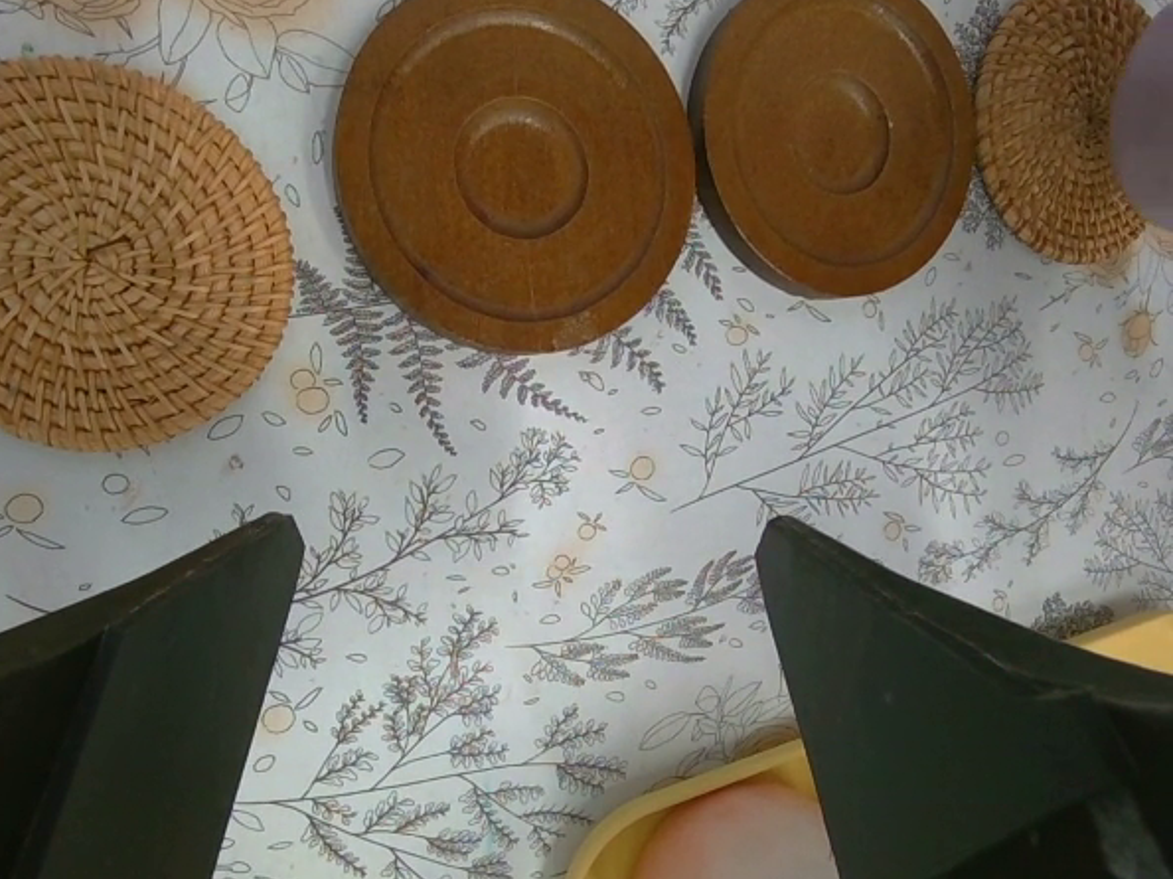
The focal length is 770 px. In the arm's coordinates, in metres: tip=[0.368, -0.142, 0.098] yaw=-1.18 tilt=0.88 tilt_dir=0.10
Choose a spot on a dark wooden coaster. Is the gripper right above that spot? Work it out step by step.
Dark wooden coaster: pixel (516, 162)
Where the gripper would land: (438, 483)
Error right in the image ≈ 0.022 m
Error up in the image ≈ 0.095 m
Image right, in the arm's axes = (cos(yaw), sin(yaw)) = (cos(-1.18), sin(-1.18)) = (0.381, -0.925)
Image up, in the arm's axes = (-sin(yaw), cos(yaw)) = (0.925, 0.381)
Move = error right × image right + error up × image up = 0.022 × (0.381, -0.925) + 0.095 × (0.925, 0.381) = (0.096, 0.016) m
New position = tip + move = (0.368, -0.142) + (0.096, 0.016) = (0.464, -0.126) m
Length of the move = √(0.096² + 0.016²) = 0.097 m
Lined up (within 0.02 m)? 0.097 ≥ 0.02, so no
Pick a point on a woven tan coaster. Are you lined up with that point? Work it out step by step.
Woven tan coaster: pixel (99, 238)
Where the gripper would land: (438, 483)
Error right in the image ≈ -0.087 m
Error up in the image ≈ 0.066 m
Image right, in the arm's axes = (cos(yaw), sin(yaw)) = (cos(-1.18), sin(-1.18)) = (0.381, -0.925)
Image up, in the arm's axes = (-sin(yaw), cos(yaw)) = (0.925, 0.381)
Move = error right × image right + error up × image up = -0.087 × (0.381, -0.925) + 0.066 × (0.925, 0.381) = (0.028, 0.106) m
New position = tip + move = (0.368, -0.142) + (0.028, 0.106) = (0.396, -0.036) m
Length of the move = √(0.028² + 0.106²) = 0.110 m
Lined up (within 0.02 m)? 0.110 ≥ 0.02, so no
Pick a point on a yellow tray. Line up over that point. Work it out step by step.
Yellow tray: pixel (1140, 640)
Where the gripper would land: (438, 483)
Error right in the image ≈ 0.299 m
Error up in the image ≈ -0.078 m
Image right, in the arm's axes = (cos(yaw), sin(yaw)) = (cos(-1.18), sin(-1.18)) = (0.381, -0.925)
Image up, in the arm's axes = (-sin(yaw), cos(yaw)) = (0.925, 0.381)
Move = error right × image right + error up × image up = 0.299 × (0.381, -0.925) + (-0.078) × (0.925, 0.381) = (0.042, -0.306) m
New position = tip + move = (0.368, -0.142) + (0.042, -0.306) = (0.410, -0.448) m
Length of the move = √(0.042² + (-0.306)²) = 0.309 m
Lined up before moving (within 0.02 m)? 0.309 ≥ 0.02, so no
